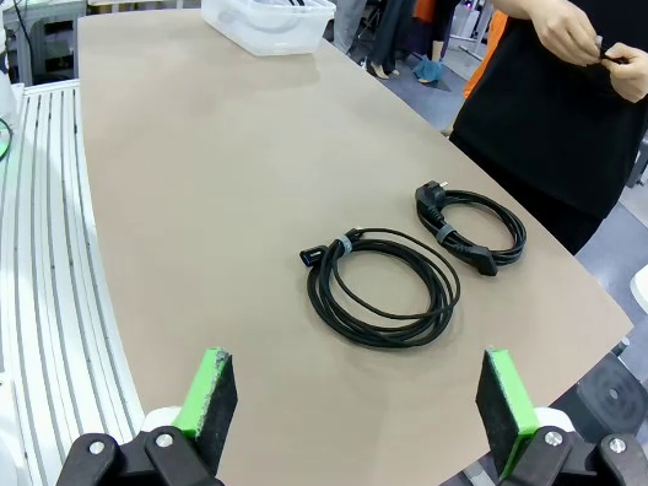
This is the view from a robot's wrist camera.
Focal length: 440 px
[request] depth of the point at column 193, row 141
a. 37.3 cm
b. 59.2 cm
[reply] b
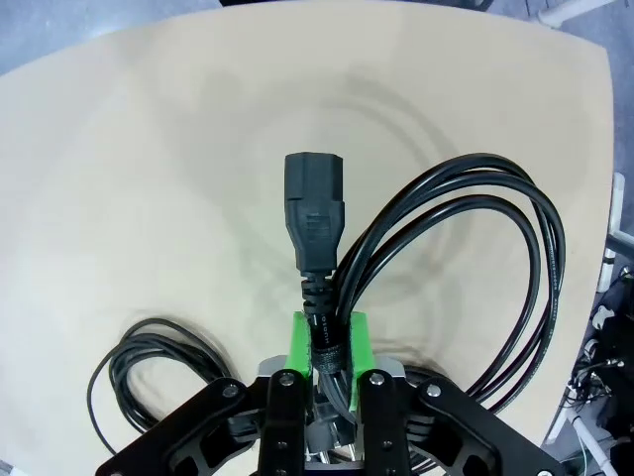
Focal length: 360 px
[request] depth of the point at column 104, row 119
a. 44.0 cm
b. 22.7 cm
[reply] b
